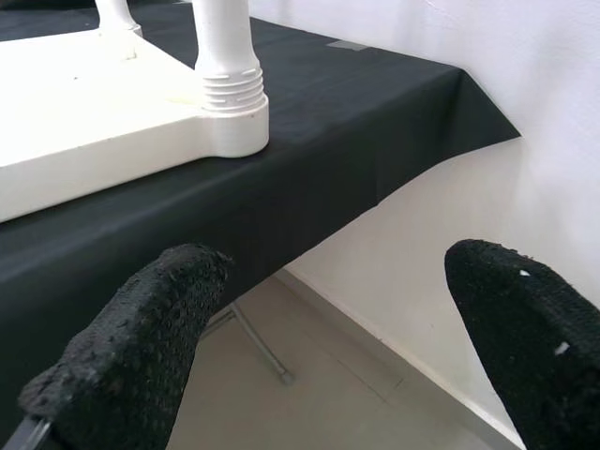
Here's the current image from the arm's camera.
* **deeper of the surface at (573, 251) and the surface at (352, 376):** the surface at (352, 376)
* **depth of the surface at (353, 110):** 36.2 centimeters
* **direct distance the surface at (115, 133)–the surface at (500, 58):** 42.1 centimeters
